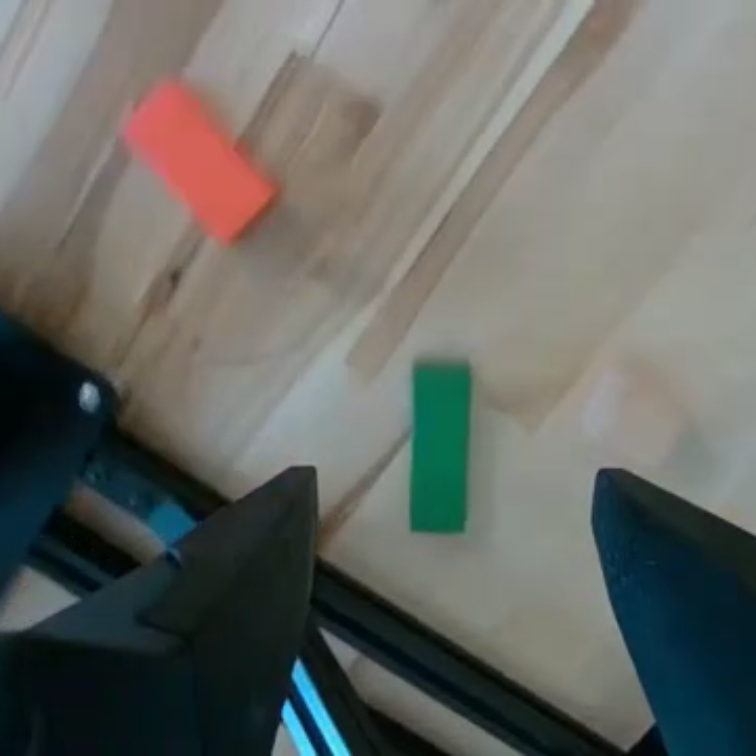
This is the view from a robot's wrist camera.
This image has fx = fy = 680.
Measuring in pixels up from the bottom edge of the photo, is the green bar at a greater height than the red block @ x=200, y=160?
No.
If this photo were mirrored by mistake, on which side of the red block @ x=200, y=160 would the green bar appear, left or right?
Left.
Approaching the green bar to sweep it apart from the red block @ x=200, y=160: come at it from the right or left, in camera terms?
Left.
